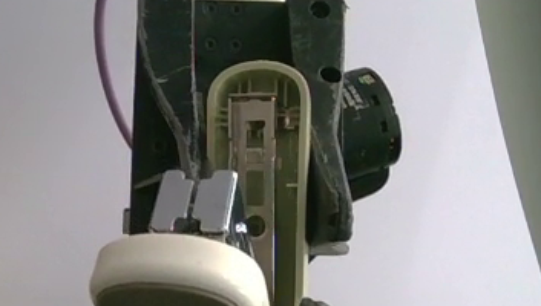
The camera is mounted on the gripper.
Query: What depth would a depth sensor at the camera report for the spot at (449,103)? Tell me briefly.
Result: About 96 cm.
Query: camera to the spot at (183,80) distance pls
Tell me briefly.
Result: Estimated at 24 cm.
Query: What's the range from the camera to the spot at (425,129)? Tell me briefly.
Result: About 95 cm from the camera.
